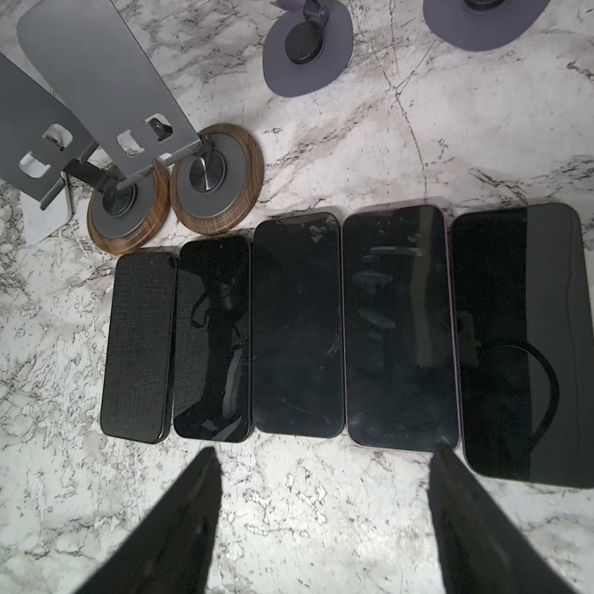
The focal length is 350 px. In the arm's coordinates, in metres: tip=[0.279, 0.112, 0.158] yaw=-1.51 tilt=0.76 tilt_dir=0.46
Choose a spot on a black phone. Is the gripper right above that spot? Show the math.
Black phone: at (213, 285)
Going straight down, the gripper lands at: (392, 401)
Offset right in the image ~ -0.139 m
Offset up in the image ~ 0.078 m
Image right, in the arm's axes = (cos(yaw), sin(yaw)) = (cos(-1.51), sin(-1.51)) = (0.061, -0.998)
Image up, in the arm's axes = (-sin(yaw), cos(yaw)) = (0.998, 0.061)
Move = offset right * image right + offset up * image up = -0.139 * (0.061, -0.998) + 0.078 * (0.998, 0.061) = (0.069, 0.143) m
Target = tip + move = (0.279, 0.112) + (0.069, 0.143) = (0.348, 0.255) m
Length of the move = sqrt(0.069**2 + 0.143**2) = 0.159 m
Lined up (within 0.02 m)? 0.159 >= 0.02, so no
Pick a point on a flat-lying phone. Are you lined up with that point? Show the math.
Flat-lying phone: at (532, 413)
Going straight down, the gripper lands at: (392, 401)
Offset right in the image ~ 0.078 m
Offset up in the image ~ -0.004 m
Image right, in the arm's axes = (cos(yaw), sin(yaw)) = (cos(-1.51), sin(-1.51)) = (0.061, -0.998)
Image up, in the arm's axes = (-sin(yaw), cos(yaw)) = (0.998, 0.061)
Move = offset right * image right + offset up * image up = 0.078 * (0.061, -0.998) + (-0.004) * (0.998, 0.061) = (0.001, -0.078) m
Target = tip + move = (0.279, 0.112) + (0.001, -0.078) = (0.280, 0.034) m
Length of the move = sqrt(0.001**2 + (-0.078)**2) = 0.078 m
Lined up (within 0.02 m)? 0.078 >= 0.02, so no
